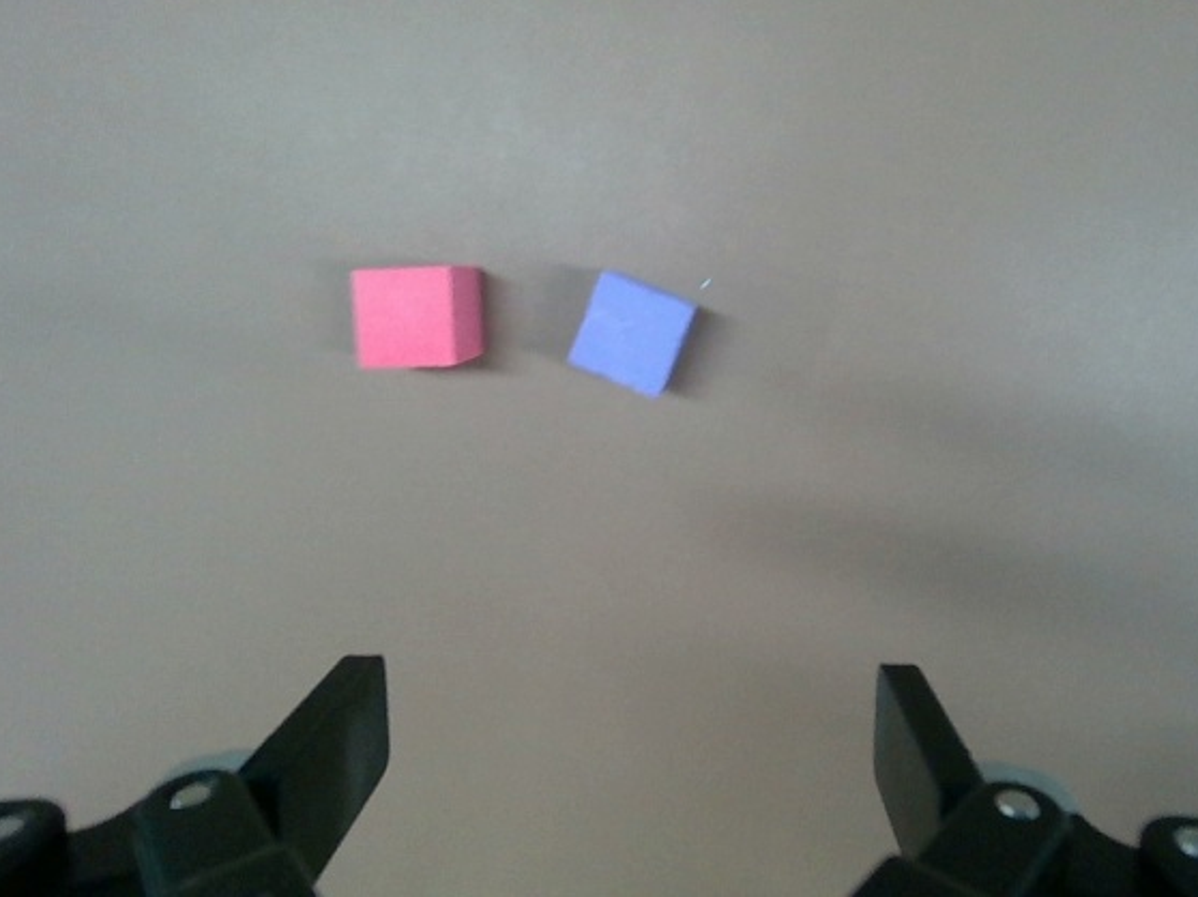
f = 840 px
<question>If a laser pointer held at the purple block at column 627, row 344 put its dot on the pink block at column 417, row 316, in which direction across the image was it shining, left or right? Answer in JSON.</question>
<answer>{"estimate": "left"}</answer>
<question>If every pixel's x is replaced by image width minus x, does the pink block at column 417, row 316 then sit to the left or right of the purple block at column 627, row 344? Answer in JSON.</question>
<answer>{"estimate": "right"}</answer>
